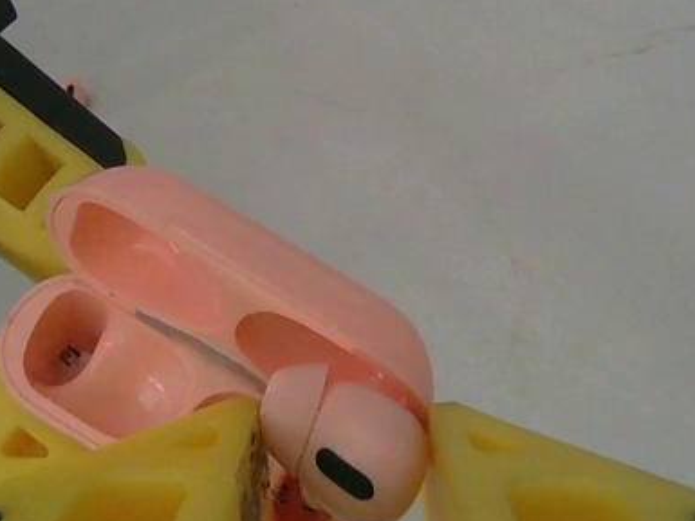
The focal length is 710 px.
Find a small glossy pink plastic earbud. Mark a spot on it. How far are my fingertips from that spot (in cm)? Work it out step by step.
Where the fingertips would meet: pixel (344, 437), depth ≈ 9.4 cm
Small glossy pink plastic earbud: pixel (356, 449), depth ≈ 8.0 cm
Forward = object depth - fingertip depth = 8.0 - 9.4 = -1.4 cm
Right of the fingertips ≈ 0.1 cm
Down from the fingertips ≈ -0.3 cm
Distance = sqrt(forward^2 + right^2 + down^2) = sqrt((-1.4)^2 + 0.1^2 + (-0.3)^2) = 1.4 cm
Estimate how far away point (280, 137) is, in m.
0.29
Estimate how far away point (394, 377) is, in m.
0.09
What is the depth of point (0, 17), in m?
0.15
